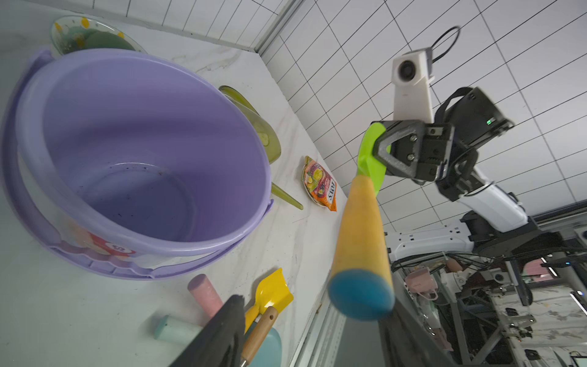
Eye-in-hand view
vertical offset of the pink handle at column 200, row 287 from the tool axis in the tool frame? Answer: 150 mm down.
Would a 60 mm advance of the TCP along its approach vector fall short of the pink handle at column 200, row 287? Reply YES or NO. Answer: YES.
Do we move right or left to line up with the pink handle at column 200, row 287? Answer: Left.
